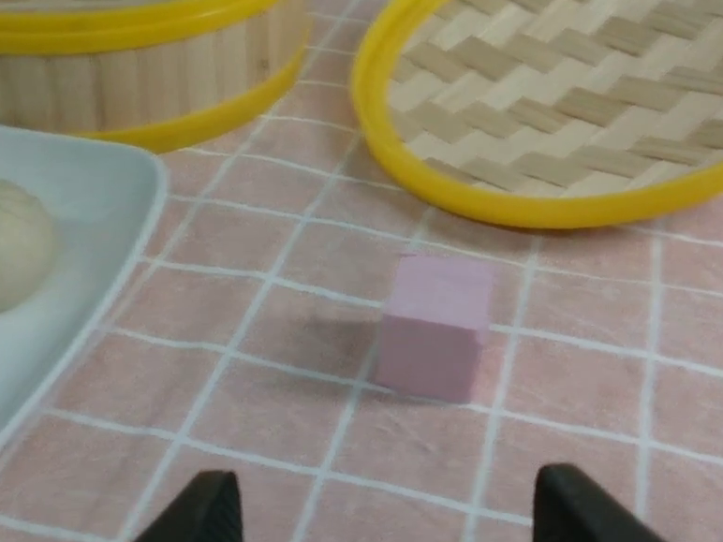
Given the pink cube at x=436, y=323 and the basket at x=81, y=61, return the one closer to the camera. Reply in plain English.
For the pink cube at x=436, y=323 versus the basket at x=81, y=61, closer to the camera is the pink cube.
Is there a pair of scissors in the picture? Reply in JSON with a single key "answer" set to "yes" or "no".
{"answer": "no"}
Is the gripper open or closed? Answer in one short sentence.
The gripper is open.
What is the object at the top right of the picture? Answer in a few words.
A round woven lid with a yellow rim
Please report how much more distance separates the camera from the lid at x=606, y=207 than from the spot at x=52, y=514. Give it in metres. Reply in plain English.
The range offset of the lid at x=606, y=207 beyond the spot at x=52, y=514 is 0.093 meters.
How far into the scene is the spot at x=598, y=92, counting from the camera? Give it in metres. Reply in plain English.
As far as I can tell, the spot at x=598, y=92 is 0.415 meters from the camera.
